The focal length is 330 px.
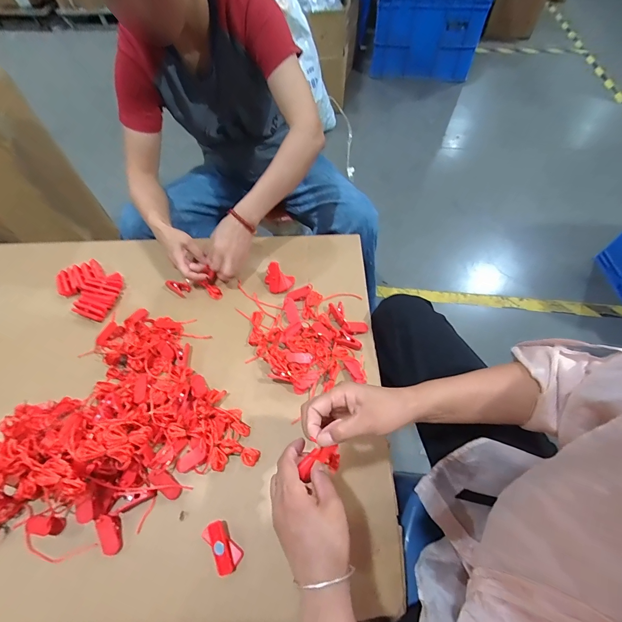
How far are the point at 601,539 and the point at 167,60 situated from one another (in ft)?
2.935

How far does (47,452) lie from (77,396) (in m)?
0.116

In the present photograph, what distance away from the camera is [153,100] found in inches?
26.23

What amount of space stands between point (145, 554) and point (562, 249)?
5.816 ft

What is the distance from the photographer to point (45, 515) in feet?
1.460

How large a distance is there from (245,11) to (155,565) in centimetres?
87.4

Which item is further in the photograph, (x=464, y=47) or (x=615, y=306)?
(x=464, y=47)

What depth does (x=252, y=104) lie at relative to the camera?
0.666m

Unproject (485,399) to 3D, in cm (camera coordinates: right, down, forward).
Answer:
(20.3, 10.3, 37.8)

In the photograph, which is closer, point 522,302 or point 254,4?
point 254,4

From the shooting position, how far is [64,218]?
941 millimetres

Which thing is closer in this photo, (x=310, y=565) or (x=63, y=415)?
(x=310, y=565)

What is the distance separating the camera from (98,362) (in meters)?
0.570

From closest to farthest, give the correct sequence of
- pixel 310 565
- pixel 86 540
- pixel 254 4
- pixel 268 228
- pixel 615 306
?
pixel 310 565, pixel 86 540, pixel 254 4, pixel 268 228, pixel 615 306

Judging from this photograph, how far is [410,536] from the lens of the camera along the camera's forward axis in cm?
52.5

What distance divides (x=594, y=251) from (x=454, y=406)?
1.561 m

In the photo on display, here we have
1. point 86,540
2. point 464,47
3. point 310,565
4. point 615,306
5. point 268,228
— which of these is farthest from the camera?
point 464,47

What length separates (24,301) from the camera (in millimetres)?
627

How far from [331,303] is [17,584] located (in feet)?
1.920

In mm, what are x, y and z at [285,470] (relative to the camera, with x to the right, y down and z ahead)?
(-26, 162, 329)

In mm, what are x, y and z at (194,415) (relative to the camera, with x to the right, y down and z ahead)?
(-174, 156, 486)

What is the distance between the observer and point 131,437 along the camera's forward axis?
45.3 centimetres

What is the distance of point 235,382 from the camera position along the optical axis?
545 mm
